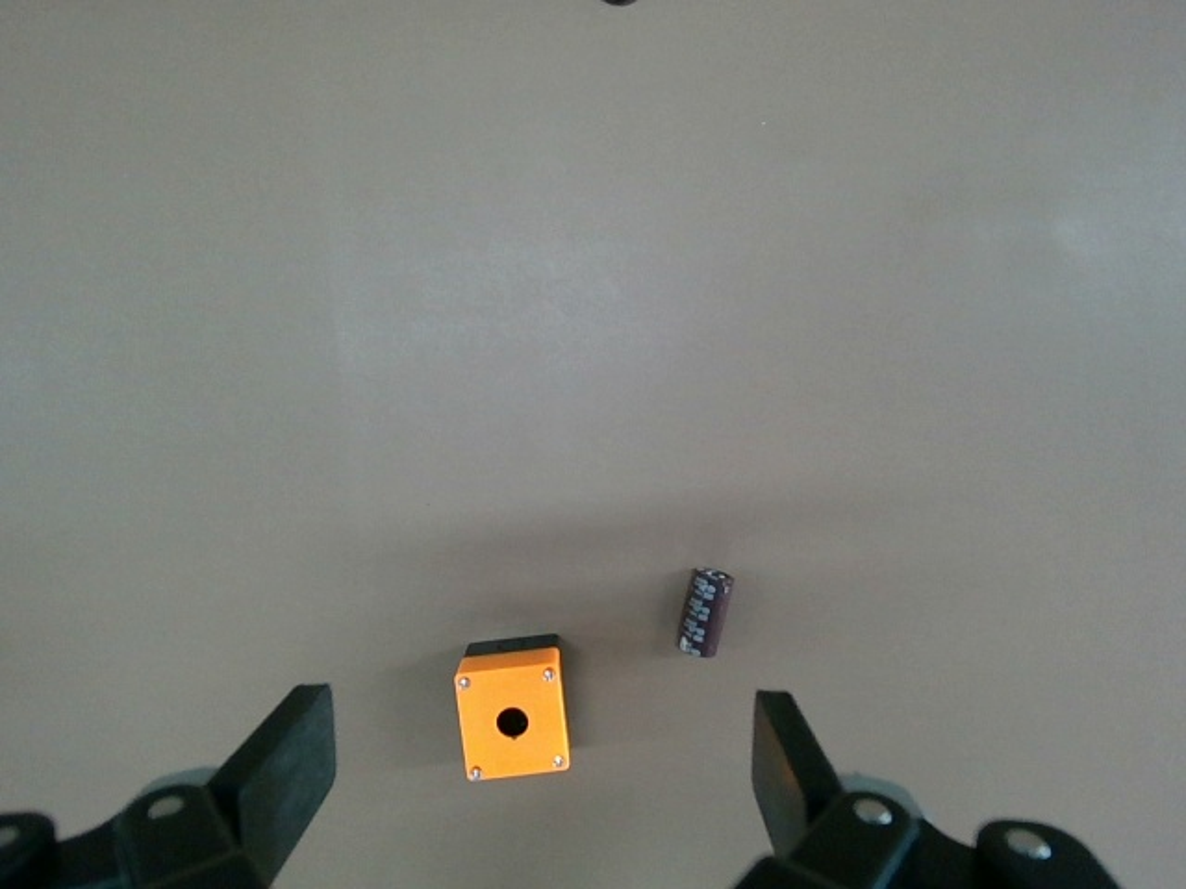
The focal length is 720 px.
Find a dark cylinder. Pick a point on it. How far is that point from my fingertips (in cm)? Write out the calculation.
Where the fingertips would meet: at (550, 708), depth ≈ 16.4 cm
Dark cylinder: at (708, 612), depth ≈ 53.1 cm
Ahead = object depth − fingertip depth = 53.1 − 16.4 = 36.7 cm
Right of the fingertips ≈ 9.3 cm
Down from the fingertips ≈ 6.2 cm
Straight-line distance = √(ahead² + right² + down²) = √(36.7² + 9.3² + 6.2²) = 38.4 cm
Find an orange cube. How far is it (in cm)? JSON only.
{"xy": [510, 715], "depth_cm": 50.6}
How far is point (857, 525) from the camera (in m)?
0.557
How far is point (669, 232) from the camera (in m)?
0.534
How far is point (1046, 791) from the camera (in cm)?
58.1
